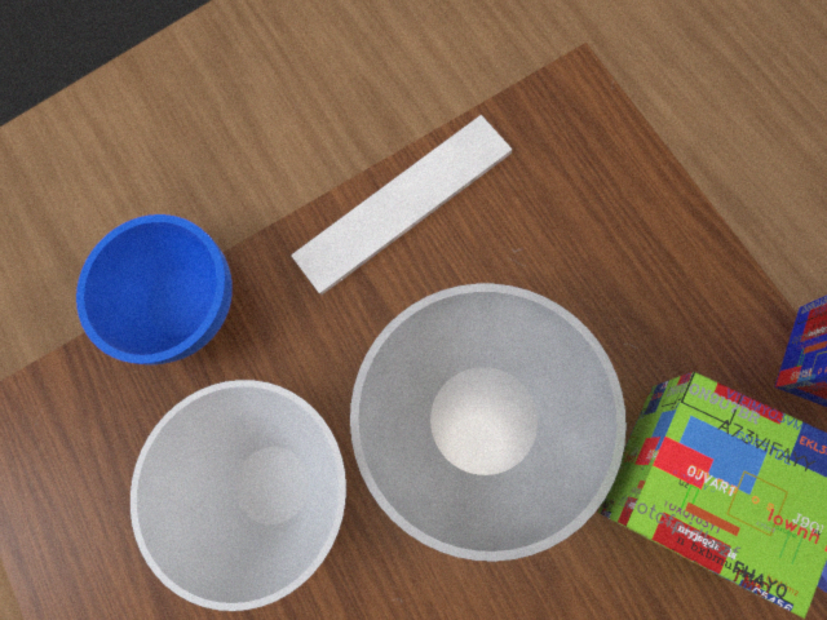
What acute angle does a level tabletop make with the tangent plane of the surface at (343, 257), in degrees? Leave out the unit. 0
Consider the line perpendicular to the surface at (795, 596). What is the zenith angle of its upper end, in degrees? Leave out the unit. 0
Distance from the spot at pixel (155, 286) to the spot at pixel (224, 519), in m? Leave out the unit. 0.140
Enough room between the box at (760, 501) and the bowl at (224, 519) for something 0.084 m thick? Yes
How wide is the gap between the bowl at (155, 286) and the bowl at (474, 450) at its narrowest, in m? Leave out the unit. 0.083
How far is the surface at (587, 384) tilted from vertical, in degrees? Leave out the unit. 34
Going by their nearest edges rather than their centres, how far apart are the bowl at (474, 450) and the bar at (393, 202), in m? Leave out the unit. 0.059
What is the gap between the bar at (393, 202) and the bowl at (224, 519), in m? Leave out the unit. 0.070
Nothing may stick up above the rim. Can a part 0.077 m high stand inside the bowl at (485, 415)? No
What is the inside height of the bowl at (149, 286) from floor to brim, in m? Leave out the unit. 0.034
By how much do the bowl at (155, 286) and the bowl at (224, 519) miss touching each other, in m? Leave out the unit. 0.030
